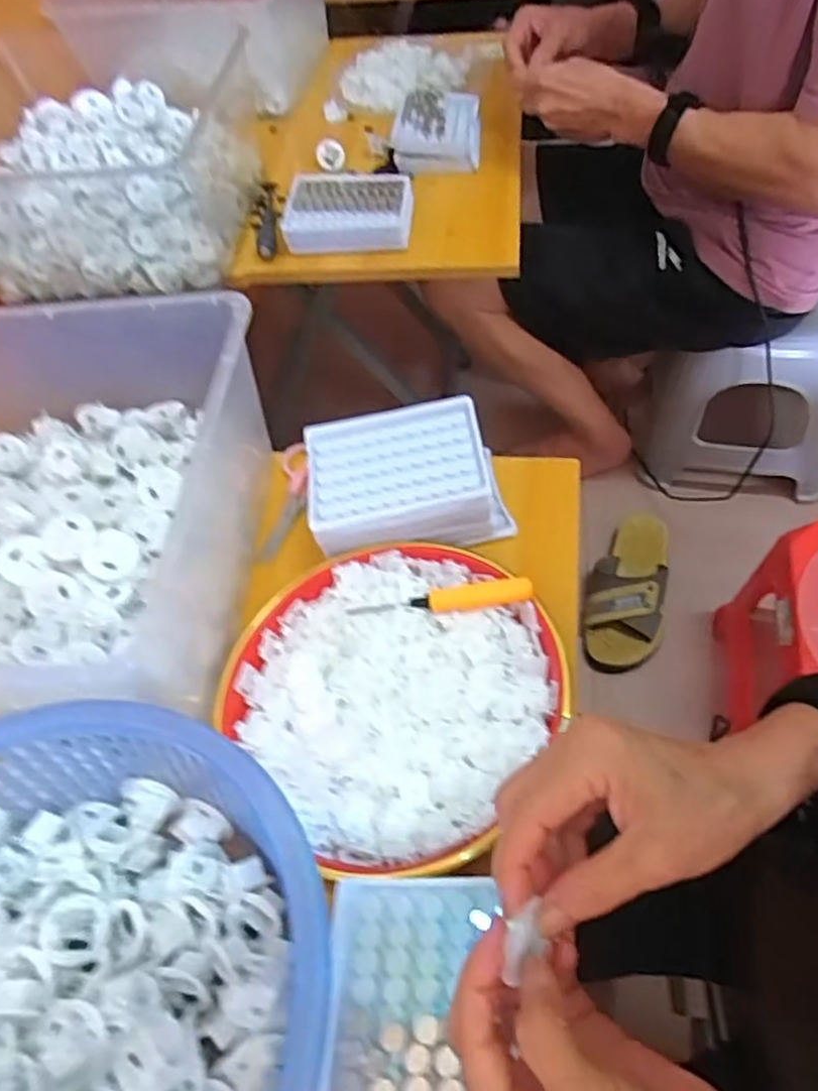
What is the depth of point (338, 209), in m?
0.755
